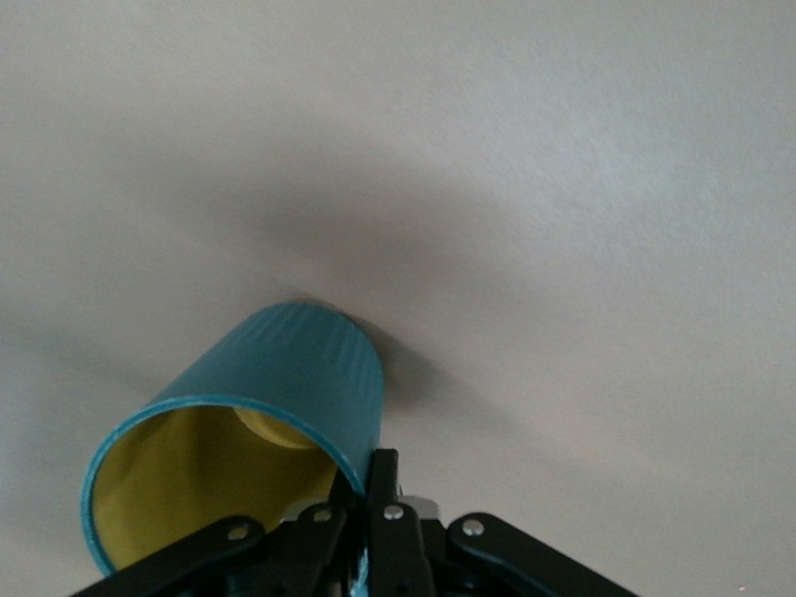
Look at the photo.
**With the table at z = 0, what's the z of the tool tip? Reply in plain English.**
The drop is 2 inches.

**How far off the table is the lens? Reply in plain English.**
The camera is at 8 inches.

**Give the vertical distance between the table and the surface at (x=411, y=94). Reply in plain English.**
Its height is 0 inches.

